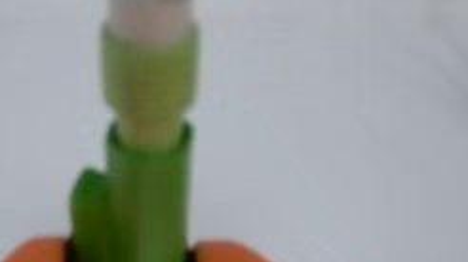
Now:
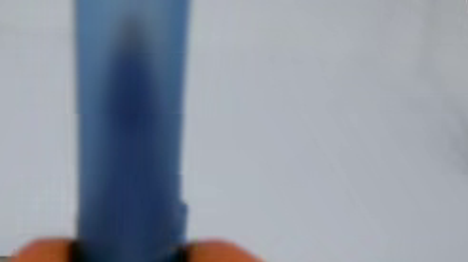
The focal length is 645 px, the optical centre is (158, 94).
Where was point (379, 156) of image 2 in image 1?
[388, 124]
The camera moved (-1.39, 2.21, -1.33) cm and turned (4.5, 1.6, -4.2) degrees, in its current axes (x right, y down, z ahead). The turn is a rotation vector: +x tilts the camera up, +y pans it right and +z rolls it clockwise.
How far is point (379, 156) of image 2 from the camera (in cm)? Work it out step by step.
Match in image 1: (388, 124)
Lens distortion: small
Without the rotation = (388, 124) rotated by (-4.5, -1.6, 4.2) degrees = (365, 191)
Shift in y = 191 - 156 = 35 px
Pixels from centre = 191 - 94 = 97 px
Depth = (focal length × move down - pixels from centre × move ahead) / shift = (645 × 2.21 - 97 × (-1.33)) / 35 = (1425.45 - (-129.01)) / 35 = 1554.46 / 35 = 44.4 cm
